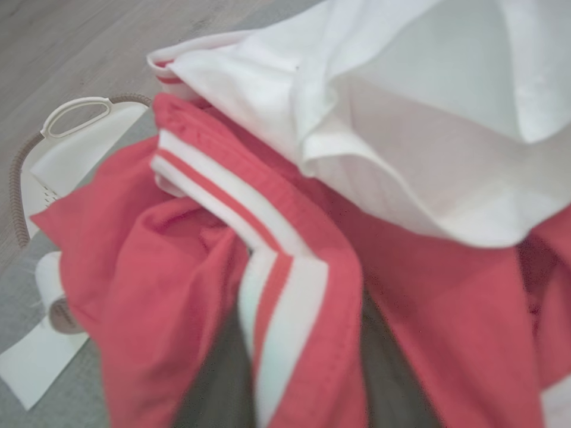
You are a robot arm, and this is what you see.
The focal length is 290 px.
From the camera's point of view, which is nearer: the point at <38, 119> or the point at <15, 40>?
The point at <38, 119>
Can you tell if the point at <34, 170> is more than 30 centimetres away from the camera? (yes/no)
Yes
Which has the larger depth value, the point at <18, 81> or the point at <83, 107>?
The point at <18, 81>
Is the point at <129, 88> at less than 170 centimetres from the camera? (yes/no)
Yes
